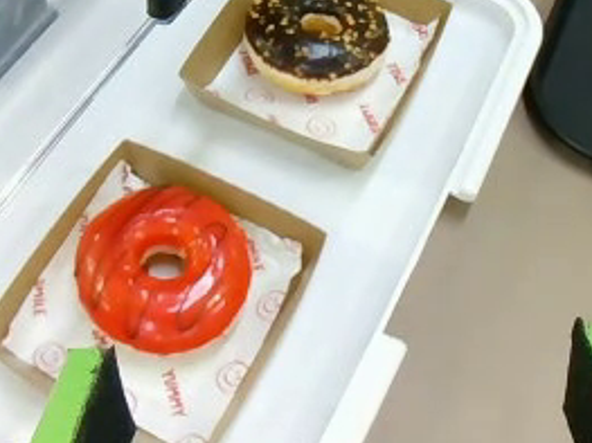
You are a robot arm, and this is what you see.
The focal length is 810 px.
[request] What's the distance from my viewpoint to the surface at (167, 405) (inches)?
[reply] roughly 16.4 inches
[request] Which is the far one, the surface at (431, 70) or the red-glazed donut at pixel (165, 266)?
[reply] the surface at (431, 70)
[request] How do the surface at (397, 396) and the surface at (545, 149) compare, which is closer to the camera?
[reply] the surface at (397, 396)
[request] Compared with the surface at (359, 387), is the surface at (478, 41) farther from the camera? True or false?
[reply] true
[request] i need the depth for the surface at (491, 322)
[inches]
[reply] roughly 17.9 inches
